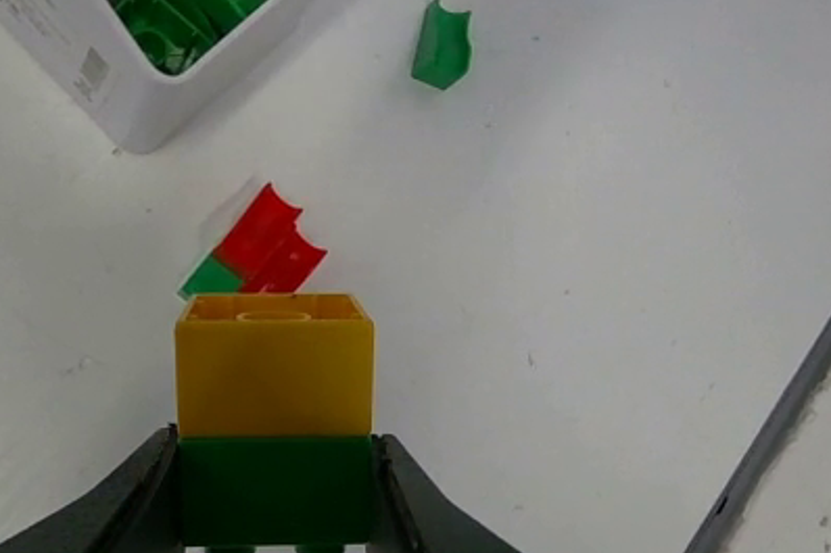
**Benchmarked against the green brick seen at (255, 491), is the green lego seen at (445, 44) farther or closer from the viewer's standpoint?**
Farther.

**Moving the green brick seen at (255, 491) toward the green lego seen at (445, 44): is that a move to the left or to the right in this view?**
Right.

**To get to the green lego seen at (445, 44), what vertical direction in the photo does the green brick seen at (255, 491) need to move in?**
Up.

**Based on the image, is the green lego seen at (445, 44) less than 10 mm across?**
No.

